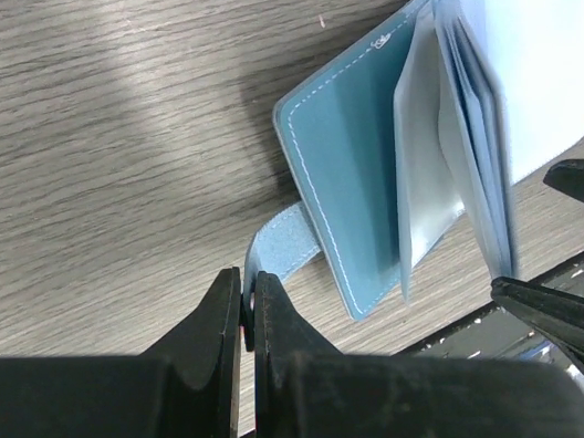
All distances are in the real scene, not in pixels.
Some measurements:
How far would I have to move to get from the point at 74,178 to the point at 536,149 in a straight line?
About 18.3 centimeters
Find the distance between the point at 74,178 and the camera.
About 13.4 centimeters
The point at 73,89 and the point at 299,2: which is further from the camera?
The point at 299,2
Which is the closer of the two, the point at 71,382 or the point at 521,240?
The point at 71,382
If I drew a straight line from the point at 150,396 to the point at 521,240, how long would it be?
About 27.2 centimeters
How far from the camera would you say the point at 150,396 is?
About 3.8 centimeters
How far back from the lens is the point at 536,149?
About 20.9 centimeters
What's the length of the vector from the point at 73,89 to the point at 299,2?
About 7.2 centimeters
